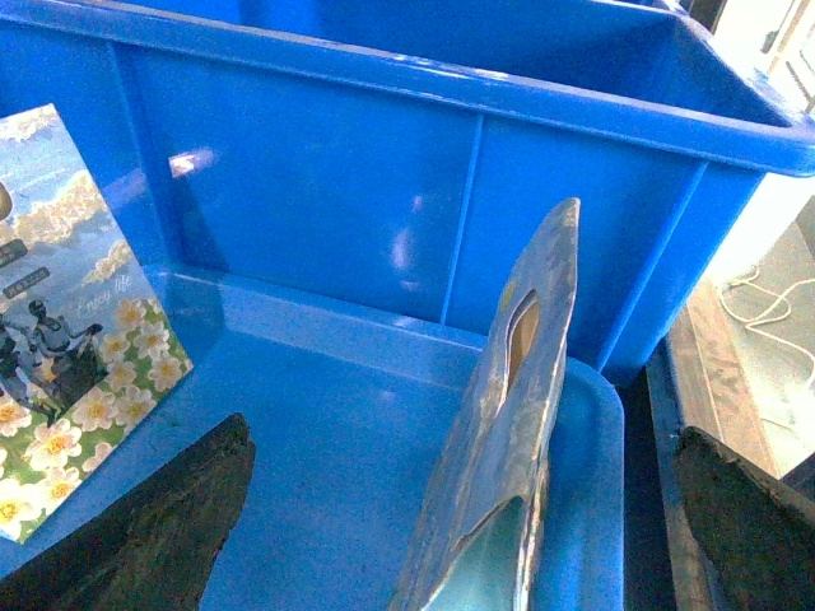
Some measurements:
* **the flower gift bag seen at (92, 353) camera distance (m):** 0.250
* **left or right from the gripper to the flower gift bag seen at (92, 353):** left
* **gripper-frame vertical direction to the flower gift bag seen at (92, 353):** down
